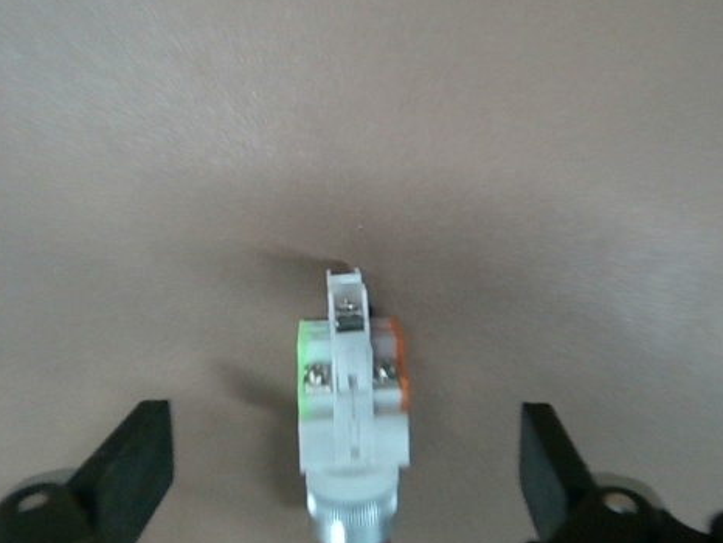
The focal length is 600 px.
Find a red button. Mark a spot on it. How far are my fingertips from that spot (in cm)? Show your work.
Where the fingertips would meet: at (345, 437), depth ≈ 16.4 cm
Red button: at (349, 433), depth ≈ 16.0 cm
Ahead = object depth - fingertip depth = 16.0 - 16.4 = -0.4 cm
Right of the fingertips ≈ 0.1 cm
Down from the fingertips ≈ -0.3 cm
Distance = √(ahead² + right² + down²) = √((-0.4)² + 0.1² + (-0.3)²) = 0.5 cm
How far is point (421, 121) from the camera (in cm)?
19.1
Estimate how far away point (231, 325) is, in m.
0.188
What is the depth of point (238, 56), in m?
0.183
